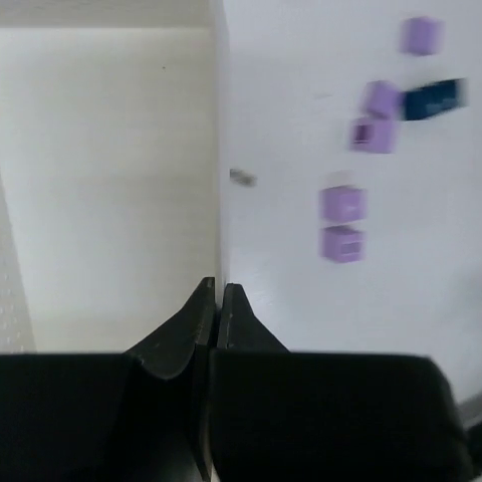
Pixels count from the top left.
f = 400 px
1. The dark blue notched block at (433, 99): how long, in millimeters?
About 65 mm.
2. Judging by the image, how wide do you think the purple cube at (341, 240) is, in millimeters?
roughly 45 mm
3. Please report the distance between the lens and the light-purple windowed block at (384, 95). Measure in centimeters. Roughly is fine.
About 40 cm from the camera.
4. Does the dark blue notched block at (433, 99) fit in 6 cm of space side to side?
Yes.
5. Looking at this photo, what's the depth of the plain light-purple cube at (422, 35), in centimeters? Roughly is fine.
The plain light-purple cube at (422, 35) sits about 40 cm away.
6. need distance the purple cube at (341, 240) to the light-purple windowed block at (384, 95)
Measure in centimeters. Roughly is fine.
Somewhere around 15 cm.
